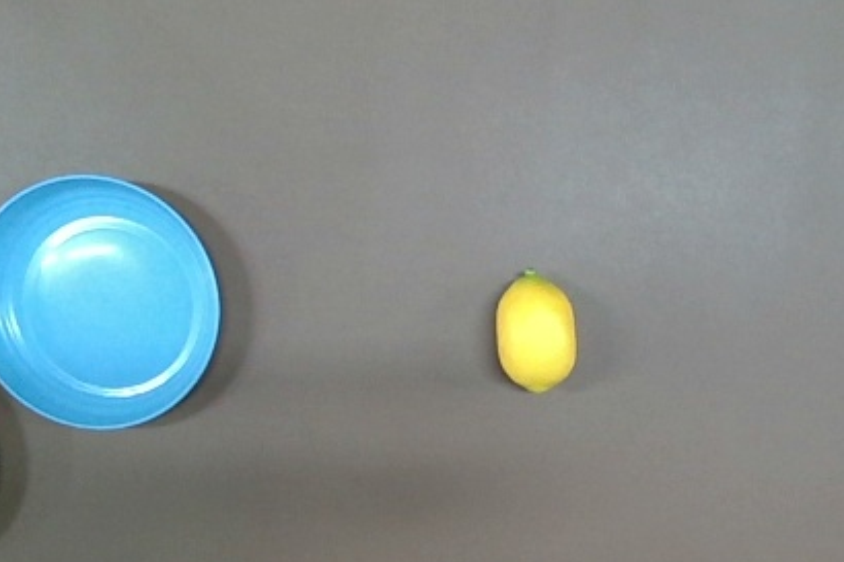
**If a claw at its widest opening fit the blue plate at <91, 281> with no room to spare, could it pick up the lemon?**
yes

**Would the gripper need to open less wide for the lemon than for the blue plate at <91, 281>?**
yes

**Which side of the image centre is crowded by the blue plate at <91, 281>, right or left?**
left

